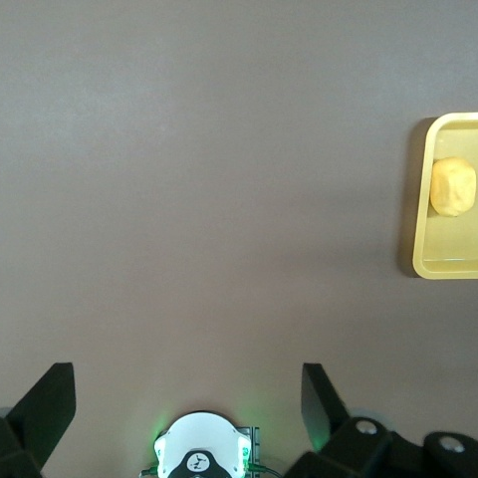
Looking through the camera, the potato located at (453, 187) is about 57.6 centimeters away.
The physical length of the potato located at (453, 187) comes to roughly 9.1 centimeters.
